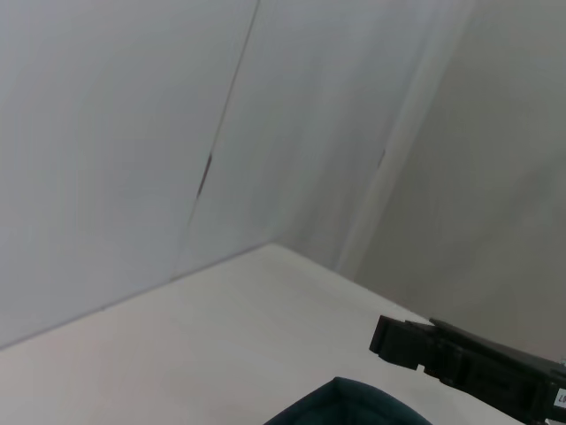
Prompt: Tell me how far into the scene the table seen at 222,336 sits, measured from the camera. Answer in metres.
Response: 0.504 m

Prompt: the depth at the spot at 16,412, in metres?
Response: 0.337 m

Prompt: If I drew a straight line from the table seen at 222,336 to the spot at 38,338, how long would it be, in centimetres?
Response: 16.1 cm

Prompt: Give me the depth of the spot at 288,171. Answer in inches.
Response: 28.8 in

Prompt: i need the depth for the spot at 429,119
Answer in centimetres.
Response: 152.1 cm

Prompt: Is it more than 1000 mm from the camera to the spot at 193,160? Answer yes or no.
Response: no

